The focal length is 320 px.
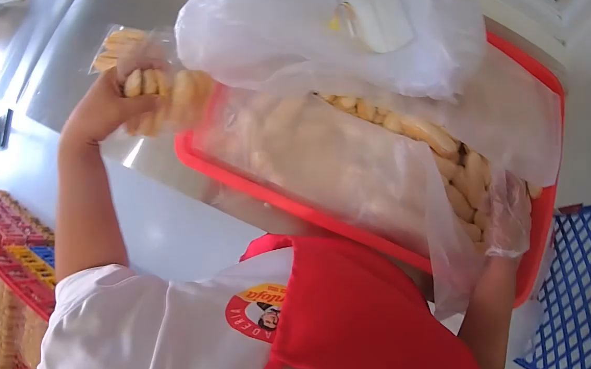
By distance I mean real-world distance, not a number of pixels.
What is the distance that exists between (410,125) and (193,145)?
329mm

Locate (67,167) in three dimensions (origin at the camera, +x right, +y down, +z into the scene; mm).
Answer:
(-242, -19, 279)

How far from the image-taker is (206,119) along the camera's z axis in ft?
1.49

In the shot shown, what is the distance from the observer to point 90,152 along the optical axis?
0.29 metres

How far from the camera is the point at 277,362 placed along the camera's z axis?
0.18m

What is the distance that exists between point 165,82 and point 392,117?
332mm

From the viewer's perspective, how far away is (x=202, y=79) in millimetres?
316

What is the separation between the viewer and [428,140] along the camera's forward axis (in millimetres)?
444

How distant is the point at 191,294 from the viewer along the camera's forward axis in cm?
21.2

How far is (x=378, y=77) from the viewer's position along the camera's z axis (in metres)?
0.46

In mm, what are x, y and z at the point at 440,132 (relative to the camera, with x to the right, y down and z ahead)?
(220, -75, 441)

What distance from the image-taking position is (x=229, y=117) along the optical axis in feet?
1.50

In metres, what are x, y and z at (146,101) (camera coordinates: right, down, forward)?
(-0.149, -0.087, 0.293)

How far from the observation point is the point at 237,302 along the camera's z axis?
0.23 m
